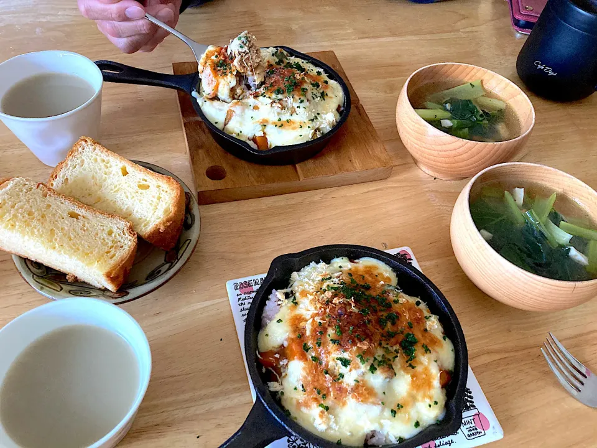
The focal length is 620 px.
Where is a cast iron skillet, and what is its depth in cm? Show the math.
Position in the image: (222, 136)
Edge pixels: (97, 63), (330, 138)
Size in pixels = sqrt((330 - 97)^2 + (138 - 63)^2) = 245 px
Physical size: about 23.7 cm
Depth = focal length * physical size / size in pixels = 620 * 23.7 / 245 = 60.0 cm
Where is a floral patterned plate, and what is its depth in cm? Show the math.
Position in the image: (141, 270)
Edge pixels: (40, 293), (199, 229)
Size in pixels = sqrt((199 - 40)^2 + (293 - 229)^2) = 171 px
Physical size: about 13.6 cm
Depth = focal length * physical size / size in pixels = 620 * 13.6 / 171 = 49.3 cm
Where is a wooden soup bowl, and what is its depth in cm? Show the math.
Position in the image: (447, 145)
Edge pixels: (398, 128), (534, 118)
Size in pixels = sqrt((534 - 398)^2 + (128 - 118)^2) = 136 px
Physical size: about 13.1 cm
Depth = focal length * physical size / size in pixels = 620 * 13.1 / 136 = 59.7 cm
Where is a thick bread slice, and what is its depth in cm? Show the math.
Position in the image: (122, 190)
Edge pixels: (65, 159), (181, 223)
Size in pixels = sqrt((181 - 65)^2 + (223 - 159)^2) = 132 px
Physical size: about 11.3 cm
Depth = focal length * physical size / size in pixels = 620 * 11.3 / 132 = 53.1 cm
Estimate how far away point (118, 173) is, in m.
0.54
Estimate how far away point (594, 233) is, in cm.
52.0
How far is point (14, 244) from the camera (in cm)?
48.3
